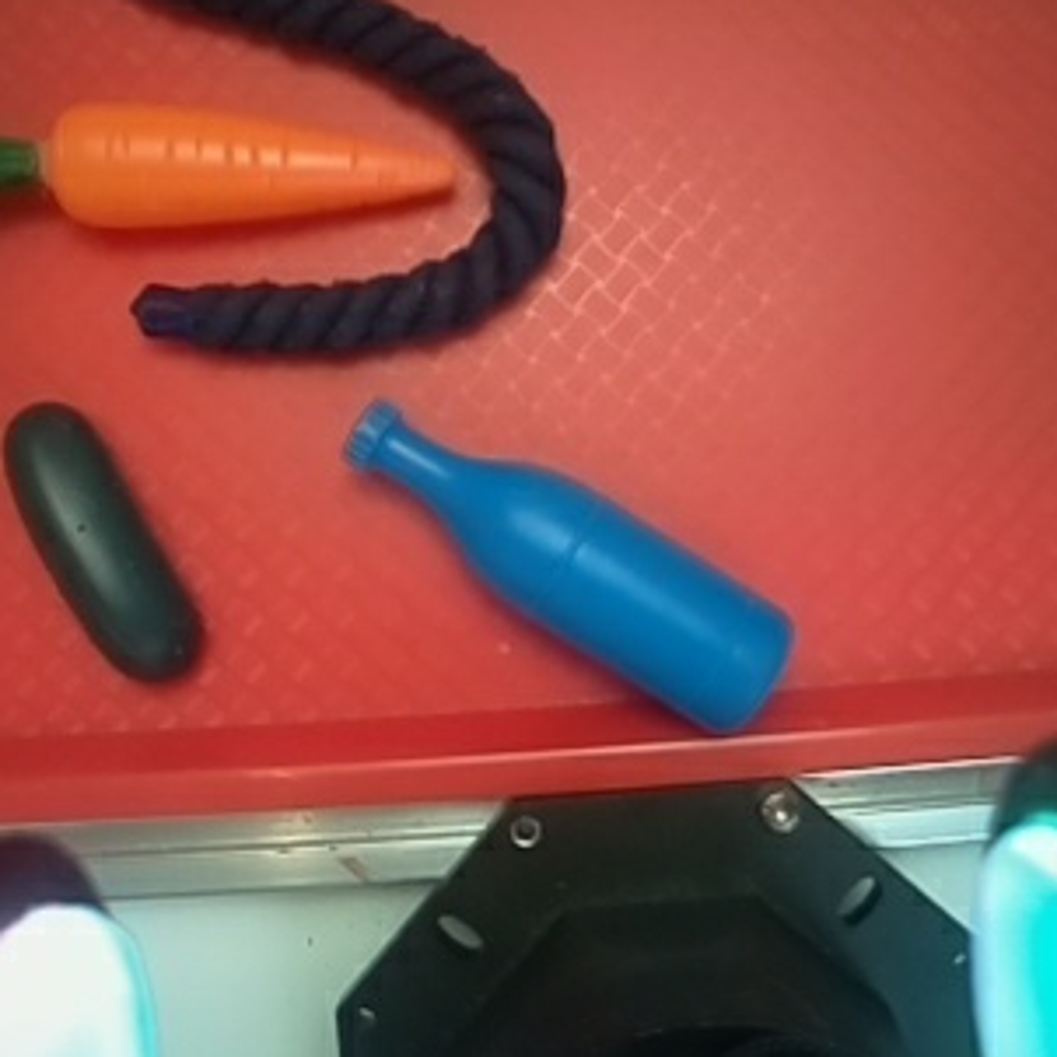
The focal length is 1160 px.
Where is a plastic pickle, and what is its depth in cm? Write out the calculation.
Pixel: (99, 544)
Opposite edges: (25, 415), (172, 681)
Size in pixels = √((172 - 25)² + (681 - 415)²) = 304 px
Actual size ≈ 7.2 cm
Depth = focal length × actual size / size in pixels = 1160 × 7.2 / 304 = 27.5 cm
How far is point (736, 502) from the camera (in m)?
0.285
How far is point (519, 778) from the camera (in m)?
0.269
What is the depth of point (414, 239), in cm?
28.6
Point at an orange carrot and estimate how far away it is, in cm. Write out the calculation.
Pixel: (197, 173)
Opposite edges: (182, 110), (182, 229)
Size in pixels = 229 - 110 = 119 px
Actual size ≈ 2.8 cm
Depth = focal length × actual size / size in pixels = 1160 × 2.8 / 119 = 27.3 cm
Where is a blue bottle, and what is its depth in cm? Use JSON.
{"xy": [572, 572], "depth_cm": 25.9}
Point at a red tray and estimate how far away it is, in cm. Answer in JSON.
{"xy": [915, 68], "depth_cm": 29.2}
